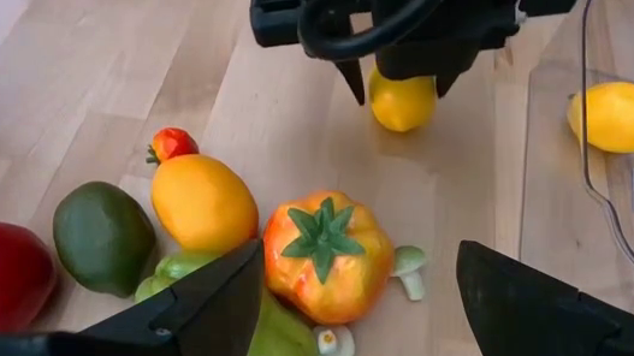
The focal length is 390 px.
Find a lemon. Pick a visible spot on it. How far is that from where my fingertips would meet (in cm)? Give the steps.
Where the fingertips would meet: pixel (365, 257), depth ≈ 11.0 cm
Lemon: pixel (402, 100), depth ≈ 28.7 cm
Forward = object depth - fingertip depth = 28.7 - 11.0 = 17.7 cm
Right of the fingertips ≈ 4.4 cm
Down from the fingertips ≈ -8.4 cm
Straight-line distance = sqrt(forward^2 + right^2 + down^2) = sqrt(17.7^2 + 4.4^2 + (-8.4)^2) = 20.1 cm
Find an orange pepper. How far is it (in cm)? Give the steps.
Position in the image: (327, 241)
Edges: (272, 215), (381, 292)
Apparent size = sqrt((381 - 272)^2 + (292 - 215)^2) = 133 px
Real size ≈ 7.8 cm
Depth = focal length * real size / apparent size = 390 * 7.8 / 133 = 22.9 cm
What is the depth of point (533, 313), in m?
0.073
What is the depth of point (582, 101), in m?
0.312
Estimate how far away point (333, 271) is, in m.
0.211
